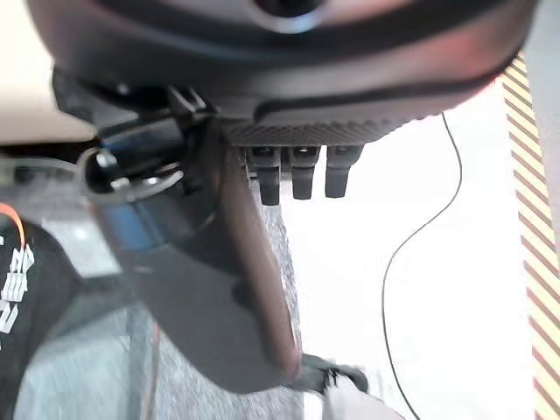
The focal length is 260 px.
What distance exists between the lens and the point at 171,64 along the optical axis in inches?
1.75

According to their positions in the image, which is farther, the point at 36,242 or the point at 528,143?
the point at 528,143

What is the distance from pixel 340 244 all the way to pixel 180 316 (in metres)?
0.660

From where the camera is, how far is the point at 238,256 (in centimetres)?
6.5

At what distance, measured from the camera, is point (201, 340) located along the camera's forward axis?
0.254 feet

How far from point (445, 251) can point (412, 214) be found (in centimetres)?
12.2

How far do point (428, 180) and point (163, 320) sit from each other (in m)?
0.828

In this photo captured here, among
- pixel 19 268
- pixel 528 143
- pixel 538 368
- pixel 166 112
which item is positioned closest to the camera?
pixel 166 112

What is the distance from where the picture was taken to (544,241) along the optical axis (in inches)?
26.21

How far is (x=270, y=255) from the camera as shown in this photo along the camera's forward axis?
0.265ft

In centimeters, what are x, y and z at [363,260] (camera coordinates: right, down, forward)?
(21.9, 11.3, 68.3)

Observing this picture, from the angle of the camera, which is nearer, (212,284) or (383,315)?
(212,284)

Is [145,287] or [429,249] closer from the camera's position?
[145,287]

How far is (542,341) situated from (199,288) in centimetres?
84.7

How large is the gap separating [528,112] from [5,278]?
1.292 m

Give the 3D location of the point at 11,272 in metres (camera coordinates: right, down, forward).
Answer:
(-0.356, 0.075, 0.345)

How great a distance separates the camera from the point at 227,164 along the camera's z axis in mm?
60

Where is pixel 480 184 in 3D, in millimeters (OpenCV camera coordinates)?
(563, -91, 734)

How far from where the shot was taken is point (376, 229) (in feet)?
2.328

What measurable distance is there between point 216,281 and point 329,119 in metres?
0.046

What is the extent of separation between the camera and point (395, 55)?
4.4 cm

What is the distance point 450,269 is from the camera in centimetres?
66.1

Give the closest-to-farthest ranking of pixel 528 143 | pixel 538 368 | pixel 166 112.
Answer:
pixel 166 112 → pixel 538 368 → pixel 528 143
